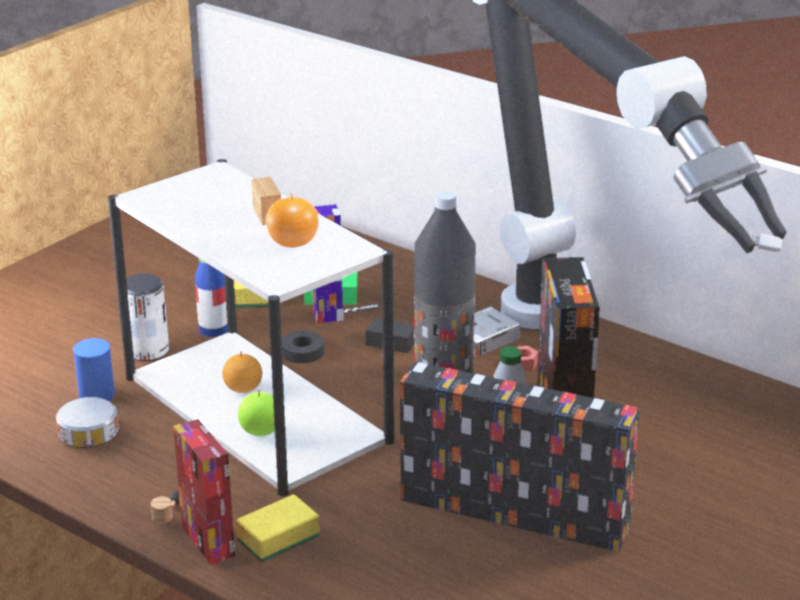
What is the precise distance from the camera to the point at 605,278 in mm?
2654

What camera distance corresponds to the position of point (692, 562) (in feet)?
6.836

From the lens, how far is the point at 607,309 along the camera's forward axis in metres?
2.677

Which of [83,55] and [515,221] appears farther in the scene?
[83,55]

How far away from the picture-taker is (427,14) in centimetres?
601.6

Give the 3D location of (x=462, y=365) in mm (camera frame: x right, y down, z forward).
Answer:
(92, 96, 2402)

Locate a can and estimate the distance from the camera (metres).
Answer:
[87, 422], 2.305 metres

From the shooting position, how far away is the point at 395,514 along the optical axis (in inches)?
85.59

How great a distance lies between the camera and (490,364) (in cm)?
250.1

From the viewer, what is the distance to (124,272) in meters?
2.376

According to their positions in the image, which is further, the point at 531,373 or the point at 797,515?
the point at 531,373

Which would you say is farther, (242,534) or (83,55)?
(83,55)

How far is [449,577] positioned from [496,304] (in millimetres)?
699

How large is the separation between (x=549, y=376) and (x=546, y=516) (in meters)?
0.261

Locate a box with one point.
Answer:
(204, 491)

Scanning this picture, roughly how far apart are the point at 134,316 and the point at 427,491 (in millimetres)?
576

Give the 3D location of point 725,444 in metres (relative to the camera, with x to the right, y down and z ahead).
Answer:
(0.459, 0.204, 2.312)

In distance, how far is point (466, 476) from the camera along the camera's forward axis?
7.013 feet

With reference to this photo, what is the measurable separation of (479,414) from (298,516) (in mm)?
269
